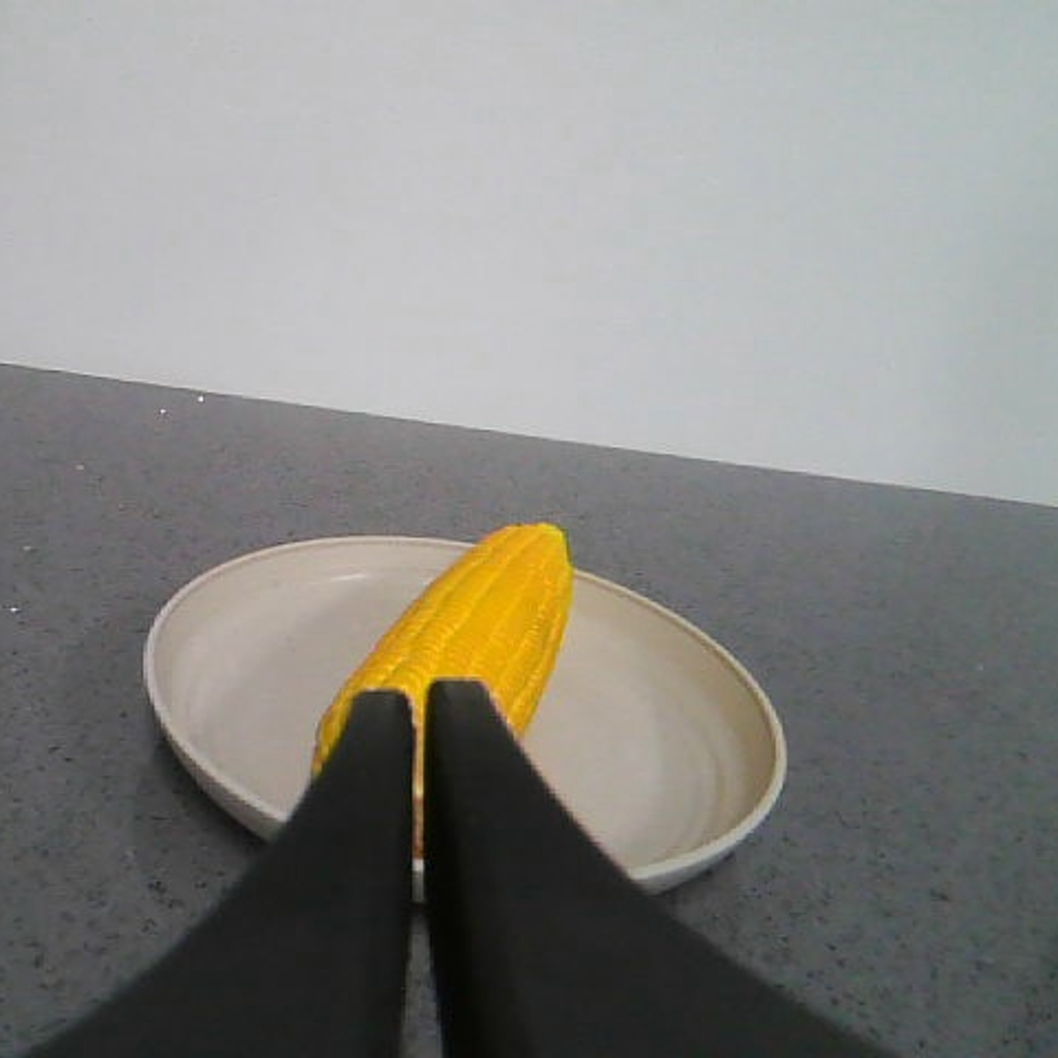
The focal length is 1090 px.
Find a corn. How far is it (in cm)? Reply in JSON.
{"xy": [472, 629], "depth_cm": 32.8}
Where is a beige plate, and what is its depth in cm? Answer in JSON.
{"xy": [682, 730], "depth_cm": 35.8}
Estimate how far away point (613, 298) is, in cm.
66.5
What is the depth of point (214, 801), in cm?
30.0
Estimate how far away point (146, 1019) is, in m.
0.062
